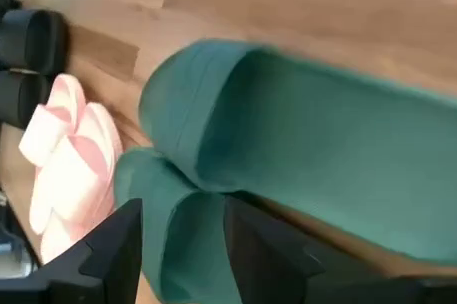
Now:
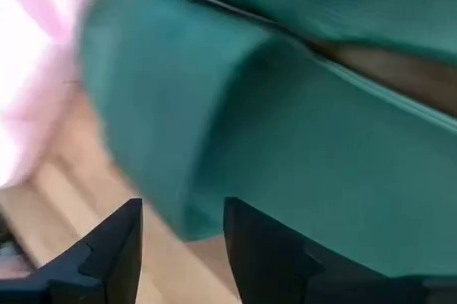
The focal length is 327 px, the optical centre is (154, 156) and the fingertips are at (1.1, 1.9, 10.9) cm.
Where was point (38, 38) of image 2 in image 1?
[90, 176]
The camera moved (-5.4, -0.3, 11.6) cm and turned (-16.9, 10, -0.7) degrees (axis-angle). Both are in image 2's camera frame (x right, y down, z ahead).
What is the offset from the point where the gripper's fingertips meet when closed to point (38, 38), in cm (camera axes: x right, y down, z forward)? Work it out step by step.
In image 1: (90, 176)
Lens distortion: small
Without the rotation = (90, 176) rotated by (16.9, -10, 0.7) degrees = (25, 75)
Parallax in y = 75 - 38 = 37 px
Pixels from centre = 75 - 156 = -81 px
Depth = (focal length * move down - pixels from centre * move ahead) / parallax = (327 * (-0.3) - (-81) * 11.6) / 37 = (-98.1 - (-939.6)) / 37 = 841.5 / 37 = 22.7 cm
Right of the camera = (x - centre x) * depth / focal length = (38 - 154) * 22.7 / 327 = -8.1 cm
Down from the camera = (y - centre y) * depth / focal length = (38 - 156) * 22.7 / 327 = -8.2 cm
From the fingertips = (right, down, depth) - fingertips = (-8.1, -8.2, 22.7) - (1.1, 1.9, 10.9) = (-9.2, -10.1, 11.8) cm
Between the fingers? no
